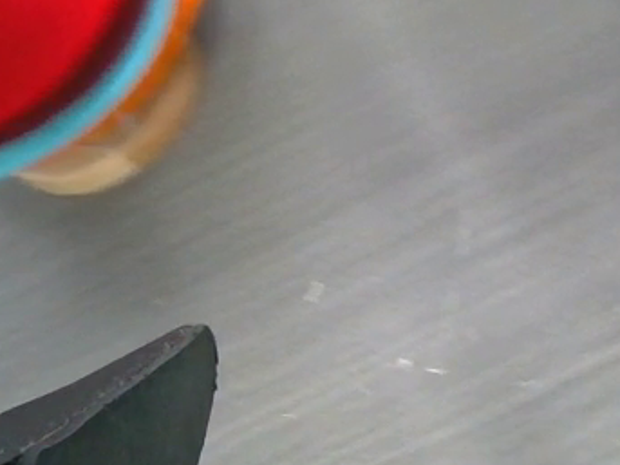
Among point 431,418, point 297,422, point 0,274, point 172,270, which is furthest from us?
point 0,274

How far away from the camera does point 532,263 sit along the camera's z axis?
1.337 feet

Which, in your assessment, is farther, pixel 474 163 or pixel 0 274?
pixel 0 274

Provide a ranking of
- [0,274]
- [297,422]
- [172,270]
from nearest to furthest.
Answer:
[297,422] < [172,270] < [0,274]

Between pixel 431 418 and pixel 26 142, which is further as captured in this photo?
pixel 26 142

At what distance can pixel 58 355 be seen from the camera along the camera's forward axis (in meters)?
0.503

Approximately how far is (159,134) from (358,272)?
17.8 centimetres

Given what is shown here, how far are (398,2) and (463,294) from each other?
0.220m

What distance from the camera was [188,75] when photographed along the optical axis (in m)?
0.554

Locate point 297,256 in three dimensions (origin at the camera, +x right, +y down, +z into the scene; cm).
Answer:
(-0.5, 1.4, 46.8)

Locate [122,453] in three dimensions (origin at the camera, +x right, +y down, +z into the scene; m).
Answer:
(-0.025, 0.030, 0.113)

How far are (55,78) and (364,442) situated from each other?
0.242 meters

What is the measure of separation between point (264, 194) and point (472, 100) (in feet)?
0.462

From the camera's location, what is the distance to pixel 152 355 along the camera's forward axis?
132 millimetres

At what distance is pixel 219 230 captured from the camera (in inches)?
19.64

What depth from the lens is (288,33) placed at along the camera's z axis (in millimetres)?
555

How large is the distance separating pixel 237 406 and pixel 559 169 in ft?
0.727

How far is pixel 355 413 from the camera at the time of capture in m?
0.410

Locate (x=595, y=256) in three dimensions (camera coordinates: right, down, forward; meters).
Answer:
(0.151, 0.012, 0.395)

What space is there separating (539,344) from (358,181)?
152 millimetres

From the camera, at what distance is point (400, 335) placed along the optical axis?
419mm

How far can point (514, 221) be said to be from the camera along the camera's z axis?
0.422 m

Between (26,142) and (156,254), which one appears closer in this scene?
(26,142)
